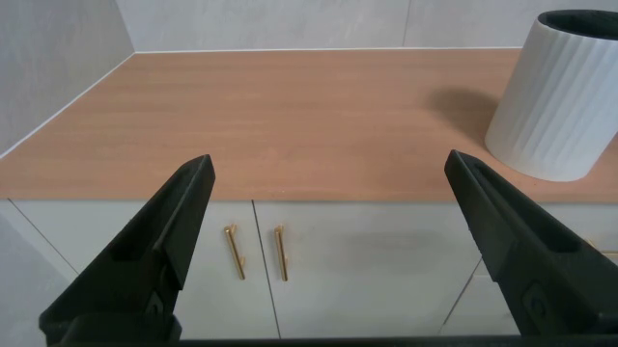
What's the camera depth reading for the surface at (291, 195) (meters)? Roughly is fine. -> About 0.46 m
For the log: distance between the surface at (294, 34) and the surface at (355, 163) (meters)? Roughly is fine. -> About 0.57 m
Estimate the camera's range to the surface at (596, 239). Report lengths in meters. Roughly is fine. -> About 0.55 m
